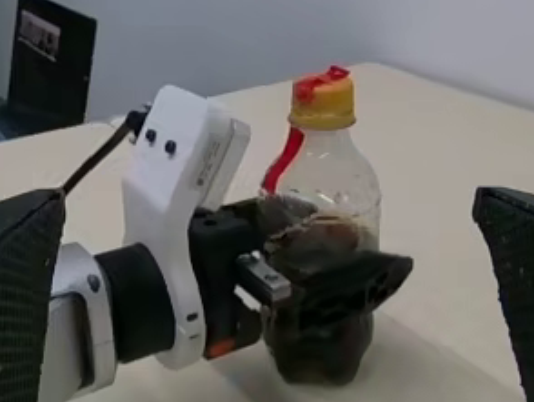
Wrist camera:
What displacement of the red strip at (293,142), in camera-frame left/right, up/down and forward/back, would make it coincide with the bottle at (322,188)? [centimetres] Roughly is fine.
right 1 centimeter, down 2 centimeters, back 1 centimeter
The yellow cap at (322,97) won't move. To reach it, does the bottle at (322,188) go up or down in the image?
up
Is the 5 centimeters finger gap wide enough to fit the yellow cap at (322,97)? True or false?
true
